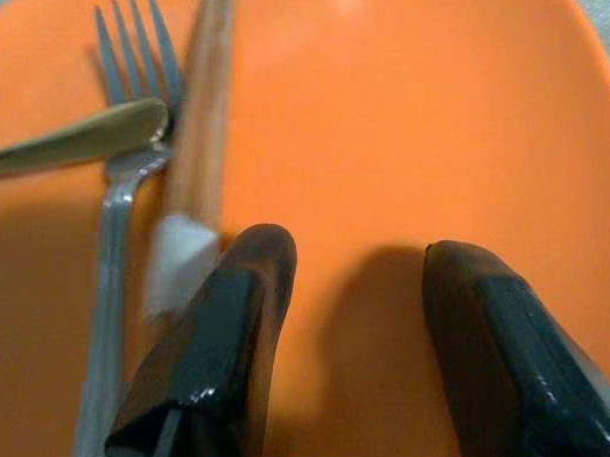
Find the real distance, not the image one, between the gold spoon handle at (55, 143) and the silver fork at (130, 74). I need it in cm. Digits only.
3.1
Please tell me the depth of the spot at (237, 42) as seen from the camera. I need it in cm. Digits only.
14.6
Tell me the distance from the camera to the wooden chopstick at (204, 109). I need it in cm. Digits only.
13.0
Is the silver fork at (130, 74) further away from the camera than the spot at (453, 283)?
yes
